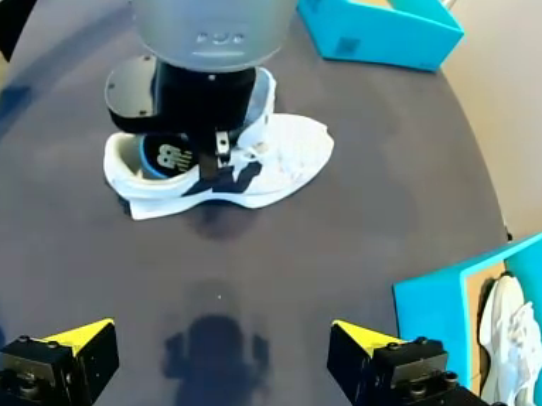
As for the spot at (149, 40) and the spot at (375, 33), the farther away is the spot at (375, 33).
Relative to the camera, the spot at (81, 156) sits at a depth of 37.2cm.
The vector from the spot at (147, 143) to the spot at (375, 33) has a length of 43.5cm.
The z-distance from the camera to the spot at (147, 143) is 29.2cm.
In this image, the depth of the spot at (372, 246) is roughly 41.0cm.
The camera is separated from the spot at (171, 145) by 31.1cm.
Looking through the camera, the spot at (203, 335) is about 33.2cm away.
